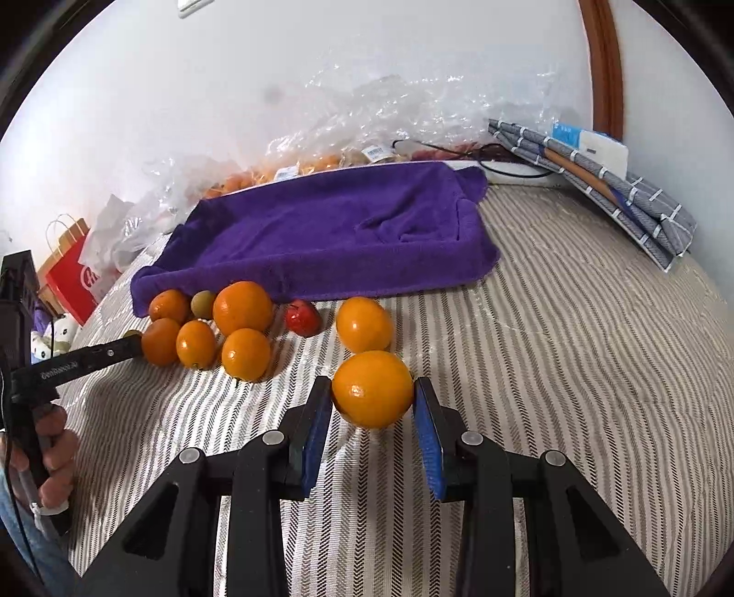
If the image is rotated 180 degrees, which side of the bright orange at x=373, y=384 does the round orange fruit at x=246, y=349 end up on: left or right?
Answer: right
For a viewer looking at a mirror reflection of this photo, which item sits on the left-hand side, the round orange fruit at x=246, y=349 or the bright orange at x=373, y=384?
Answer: the bright orange
